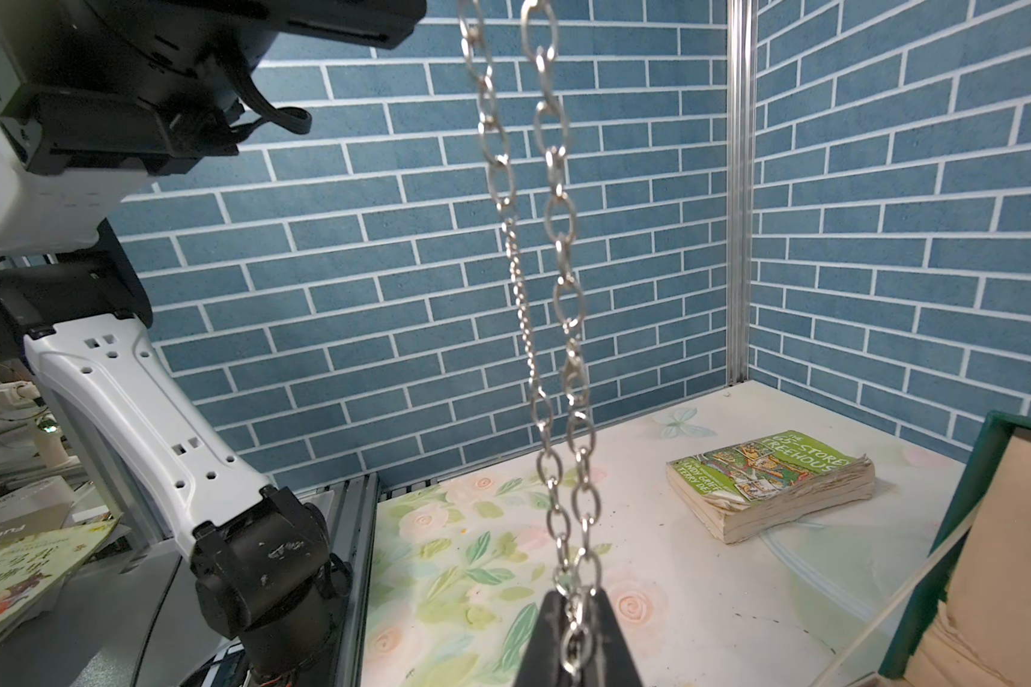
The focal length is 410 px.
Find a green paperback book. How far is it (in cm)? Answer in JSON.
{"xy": [749, 486], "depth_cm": 46.9}
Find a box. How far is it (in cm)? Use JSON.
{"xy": [1013, 636], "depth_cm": 21.5}
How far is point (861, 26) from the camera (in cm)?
52.4
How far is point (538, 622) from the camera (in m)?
0.083
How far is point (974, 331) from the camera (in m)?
0.488
